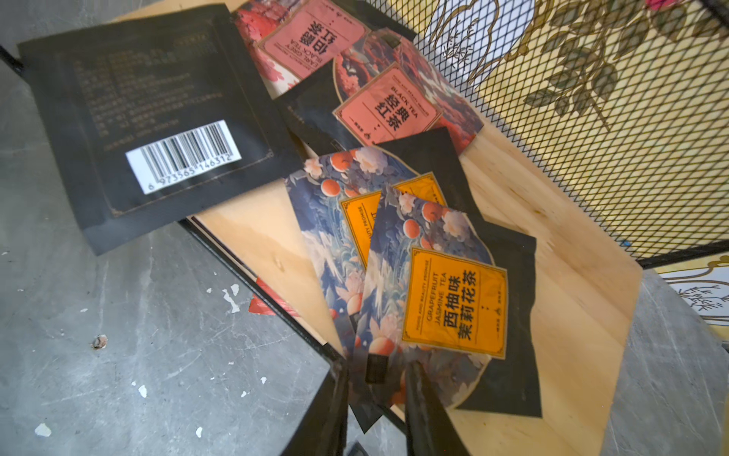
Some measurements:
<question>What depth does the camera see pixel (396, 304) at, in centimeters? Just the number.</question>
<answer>10.0</answer>
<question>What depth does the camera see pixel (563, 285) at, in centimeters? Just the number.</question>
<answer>13.7</answer>
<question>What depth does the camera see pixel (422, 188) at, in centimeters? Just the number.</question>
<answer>12.4</answer>
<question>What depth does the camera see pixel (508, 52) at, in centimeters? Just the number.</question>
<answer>37.2</answer>
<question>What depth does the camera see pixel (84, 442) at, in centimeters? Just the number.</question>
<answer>19.0</answer>
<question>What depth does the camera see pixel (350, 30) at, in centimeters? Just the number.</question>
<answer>14.3</answer>
